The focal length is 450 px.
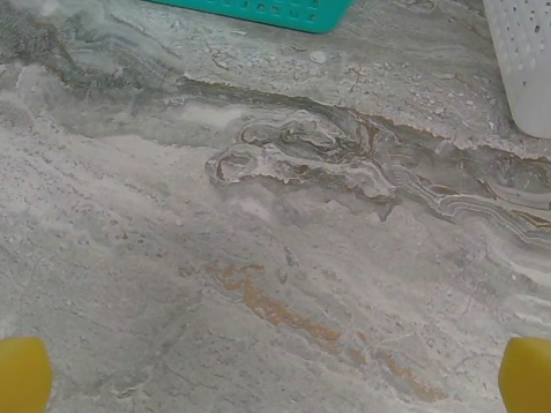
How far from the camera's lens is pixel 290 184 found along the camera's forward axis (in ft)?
0.81

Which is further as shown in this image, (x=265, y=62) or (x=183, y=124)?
(x=265, y=62)

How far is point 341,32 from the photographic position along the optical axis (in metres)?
0.30

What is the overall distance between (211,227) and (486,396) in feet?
0.50

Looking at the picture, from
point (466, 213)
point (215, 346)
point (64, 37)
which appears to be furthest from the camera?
point (64, 37)

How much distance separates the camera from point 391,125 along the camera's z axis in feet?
0.89

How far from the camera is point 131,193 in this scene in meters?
0.24

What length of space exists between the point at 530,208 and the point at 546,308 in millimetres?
56

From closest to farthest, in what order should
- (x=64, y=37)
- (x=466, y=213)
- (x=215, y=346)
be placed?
1. (x=215, y=346)
2. (x=466, y=213)
3. (x=64, y=37)

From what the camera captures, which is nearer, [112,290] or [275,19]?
[112,290]

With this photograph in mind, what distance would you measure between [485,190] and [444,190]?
0.03m

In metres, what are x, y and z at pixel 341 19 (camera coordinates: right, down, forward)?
(0.045, -0.128, 0.304)

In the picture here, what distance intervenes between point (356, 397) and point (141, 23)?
0.824ft

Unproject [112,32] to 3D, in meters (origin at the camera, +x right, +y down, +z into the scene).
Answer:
(-0.103, -0.110, 0.281)

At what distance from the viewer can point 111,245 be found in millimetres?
224

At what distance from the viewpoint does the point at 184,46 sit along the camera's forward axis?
0.28m

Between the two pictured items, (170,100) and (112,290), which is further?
(170,100)

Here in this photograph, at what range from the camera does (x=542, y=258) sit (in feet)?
0.80

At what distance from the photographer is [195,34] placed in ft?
0.94

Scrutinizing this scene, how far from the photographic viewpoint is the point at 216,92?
0.27 meters

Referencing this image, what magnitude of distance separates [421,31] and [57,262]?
10.52 inches

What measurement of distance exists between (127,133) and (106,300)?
94 mm

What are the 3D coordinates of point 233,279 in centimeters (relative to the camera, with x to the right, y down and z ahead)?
(-2.0, 3.6, 22.3)
